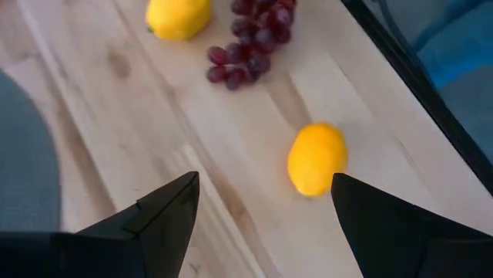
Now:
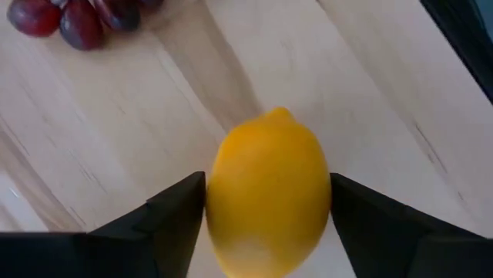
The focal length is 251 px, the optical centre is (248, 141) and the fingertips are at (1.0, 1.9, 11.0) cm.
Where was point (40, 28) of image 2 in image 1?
[216, 80]
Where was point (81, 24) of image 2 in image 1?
[236, 80]
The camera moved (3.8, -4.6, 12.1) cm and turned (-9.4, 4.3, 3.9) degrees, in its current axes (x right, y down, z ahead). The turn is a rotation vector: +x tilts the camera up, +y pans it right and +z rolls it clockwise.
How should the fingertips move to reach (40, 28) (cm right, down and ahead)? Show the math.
Same point in image 1: (216, 80)
Lens distortion: small
Corrected for the turn = (216, 80) rotated by (9.4, -4.3, -3.9) degrees = (188, 36)
Parallax in x = 188 − 40 = 148 px
Pixels from centre = 188 − 248 = -60 px
Depth = (focal length × move right − pixels from centre × move ahead) ÷ parallax = (251 × 3.8 − (-60) × 12.1) ÷ 148 = (953.8 − (-726)) ÷ 148 = 1679.8 ÷ 148 = 11.3 cm
Right of the camera ≈ -9.5 cm
Down from the camera ≈ -5.2 cm
Offset = (right, down, depth) − fingertips = (-9.5, -5.2, 11.3) − (1.0, 1.9, 11.0) = (-10.5, -7.1, 0.3) cm
Between the fingers? no
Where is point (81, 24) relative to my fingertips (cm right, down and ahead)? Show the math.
Same point in image 1: (236, 80)
Lens distortion: small
Corrected for the turn = (236, 80) rotated by (9.4, -4.3, -3.9) degrees = (210, 35)
Parallax in x = 210 − 81 = 129 px
Pixels from centre = 210 − 248 = -38 px
Depth = (focal length × move right − pixels from centre × move ahead) ÷ parallax = (251 × 3.8 − (-38) × 12.1) ÷ 129 = (953.8 − (-459.8)) ÷ 129 = 1413.6 ÷ 129 = 11.0 cm
Right of the camera ≈ -7.5 cm
Down from the camera ≈ -5.2 cm
Offset = (right, down, depth) − fingertips = (-7.5, -5.2, 11.0) − (1.0, 1.9, 11.0) = (-8.5, -7.1, 0.0) cm
Between the fingers? no
